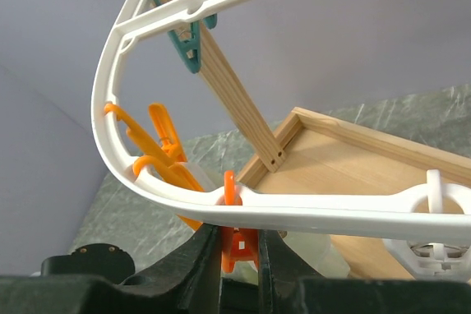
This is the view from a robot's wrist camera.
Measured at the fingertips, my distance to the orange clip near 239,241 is 0.012 meters.
